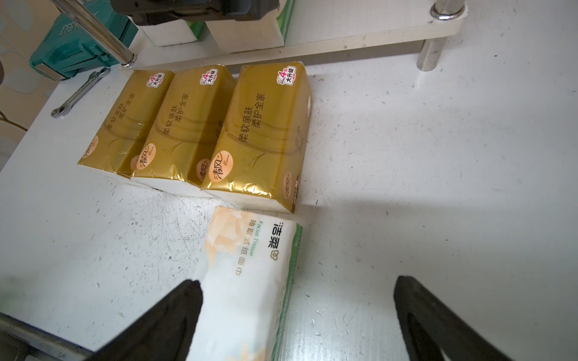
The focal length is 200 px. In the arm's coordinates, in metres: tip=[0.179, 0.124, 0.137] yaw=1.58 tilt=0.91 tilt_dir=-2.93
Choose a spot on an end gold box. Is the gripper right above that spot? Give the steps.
End gold box: at (253, 176)
Going straight down, the gripper lands at: (326, 282)
Error right in the picture ≈ -0.056 m
Error up in the picture ≈ 0.089 m
Picture right, in the arm's axes = (cos(yaw), sin(yaw)) = (cos(1.58), sin(1.58)) = (-0.009, 1.000)
Picture up, in the arm's axes = (-sin(yaw), cos(yaw)) = (-1.000, -0.009)
Move = error right × picture right + error up × picture up = -0.056 × (-0.009, 1.000) + 0.089 × (-1.000, -0.009) = (-0.088, -0.057) m
Target = tip + move = (0.179, 0.124) + (-0.088, -0.057) = (0.091, 0.067) m
Length of the move = √((-0.088)² + (-0.057)²) = 0.105 m
Lined up (within 0.02 m)? 0.105 ≥ 0.02, so no
